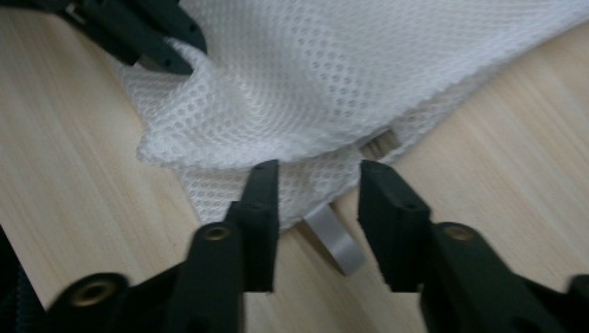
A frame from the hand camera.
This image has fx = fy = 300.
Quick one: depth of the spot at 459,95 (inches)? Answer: 5.1 inches
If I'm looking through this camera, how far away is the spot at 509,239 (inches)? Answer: 4.8 inches
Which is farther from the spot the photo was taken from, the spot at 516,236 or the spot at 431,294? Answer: The spot at 516,236
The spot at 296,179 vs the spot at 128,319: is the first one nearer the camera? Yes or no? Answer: No
